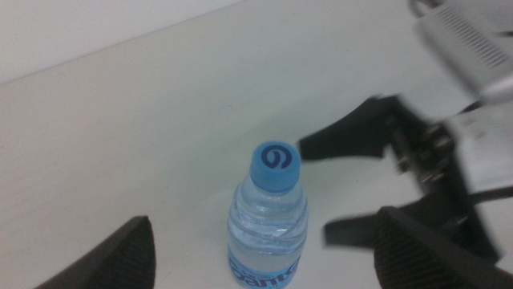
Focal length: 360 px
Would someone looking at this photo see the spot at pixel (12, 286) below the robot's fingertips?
yes
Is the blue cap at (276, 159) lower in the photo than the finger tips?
no
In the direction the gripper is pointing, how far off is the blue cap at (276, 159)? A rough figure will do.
11 cm
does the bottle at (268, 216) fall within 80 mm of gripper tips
no
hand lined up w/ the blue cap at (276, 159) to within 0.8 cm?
no
